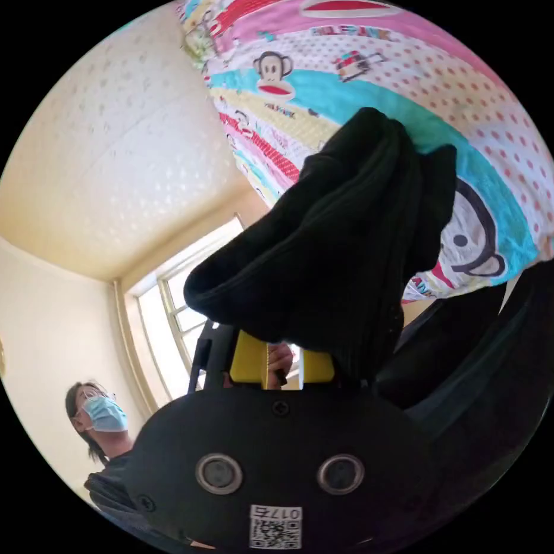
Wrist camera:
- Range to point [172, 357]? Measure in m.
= 2.014
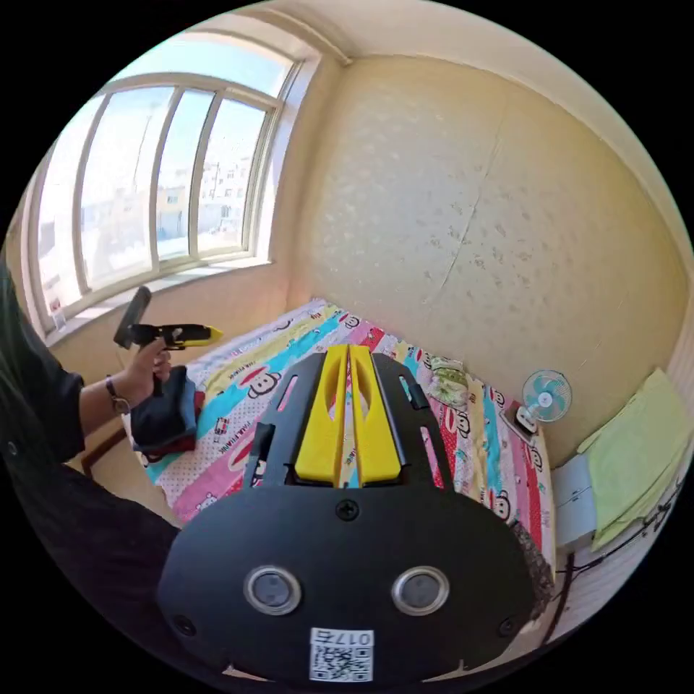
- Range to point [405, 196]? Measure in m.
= 1.204
